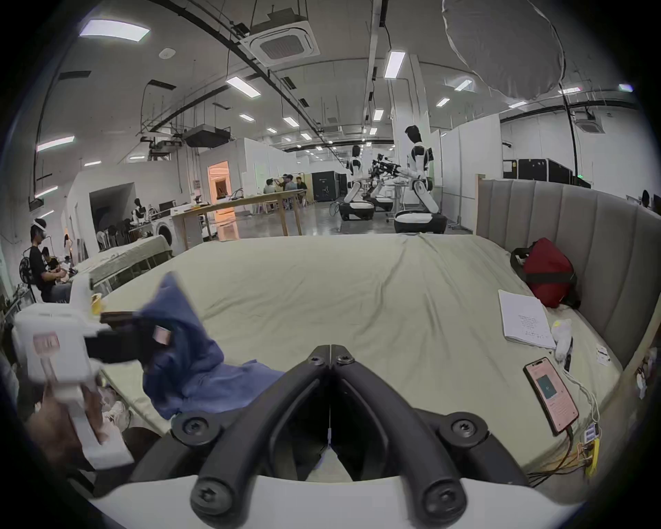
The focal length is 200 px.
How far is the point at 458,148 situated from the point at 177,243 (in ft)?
15.340

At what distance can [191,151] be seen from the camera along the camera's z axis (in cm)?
560.1

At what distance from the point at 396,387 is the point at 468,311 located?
0.921ft

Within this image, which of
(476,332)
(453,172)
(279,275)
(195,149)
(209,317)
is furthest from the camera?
(195,149)

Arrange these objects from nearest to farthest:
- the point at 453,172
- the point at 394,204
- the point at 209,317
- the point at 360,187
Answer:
the point at 209,317 < the point at 453,172 < the point at 360,187 < the point at 394,204

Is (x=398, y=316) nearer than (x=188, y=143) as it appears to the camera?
Yes

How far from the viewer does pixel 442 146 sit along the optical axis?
3.029 meters

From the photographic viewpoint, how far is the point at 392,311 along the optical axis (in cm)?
44.1

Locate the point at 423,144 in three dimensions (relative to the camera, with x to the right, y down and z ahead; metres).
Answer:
(1.219, -1.573, 2.061)

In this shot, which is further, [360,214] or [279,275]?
[360,214]

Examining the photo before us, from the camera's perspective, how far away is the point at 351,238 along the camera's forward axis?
108.1 centimetres

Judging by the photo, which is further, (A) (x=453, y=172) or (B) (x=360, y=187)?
(B) (x=360, y=187)

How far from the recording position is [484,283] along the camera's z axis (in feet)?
1.600

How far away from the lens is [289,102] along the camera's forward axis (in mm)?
4551

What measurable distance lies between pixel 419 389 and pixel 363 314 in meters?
0.221

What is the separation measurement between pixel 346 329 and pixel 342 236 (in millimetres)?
790

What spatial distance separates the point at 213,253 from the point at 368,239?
2.998 feet

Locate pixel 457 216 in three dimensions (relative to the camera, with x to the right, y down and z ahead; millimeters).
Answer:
(2236, -852, 2905)

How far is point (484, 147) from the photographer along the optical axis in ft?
5.933

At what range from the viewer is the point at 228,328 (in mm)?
414

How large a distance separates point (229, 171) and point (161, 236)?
6012mm

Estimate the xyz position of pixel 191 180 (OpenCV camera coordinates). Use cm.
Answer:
(-552.2, -332.7, 600.5)

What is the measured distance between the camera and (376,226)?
3.440 meters
